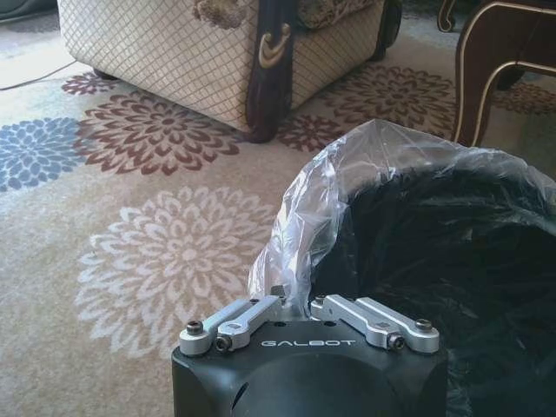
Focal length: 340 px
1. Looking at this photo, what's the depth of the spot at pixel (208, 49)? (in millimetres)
877
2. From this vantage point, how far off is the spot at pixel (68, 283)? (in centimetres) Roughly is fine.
66
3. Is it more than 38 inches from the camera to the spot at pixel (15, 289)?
no
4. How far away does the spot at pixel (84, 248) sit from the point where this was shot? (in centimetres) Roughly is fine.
73
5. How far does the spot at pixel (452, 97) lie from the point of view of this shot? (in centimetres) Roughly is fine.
126
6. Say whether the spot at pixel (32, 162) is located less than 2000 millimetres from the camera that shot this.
yes
